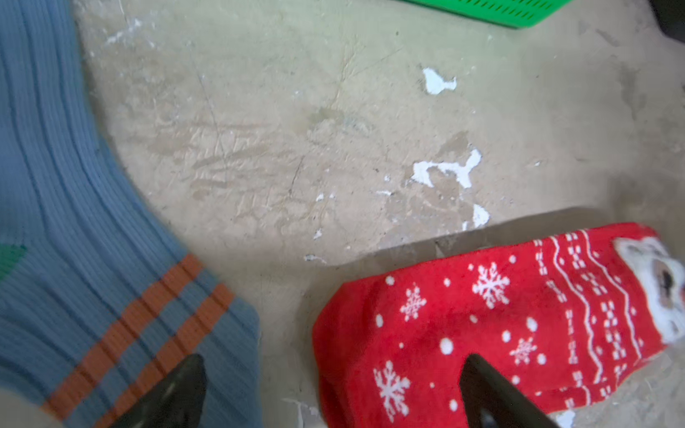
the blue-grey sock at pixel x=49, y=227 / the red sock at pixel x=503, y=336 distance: 212 millimeters.
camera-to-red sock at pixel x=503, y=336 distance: 149 millimeters.
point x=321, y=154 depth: 164 millimeters.
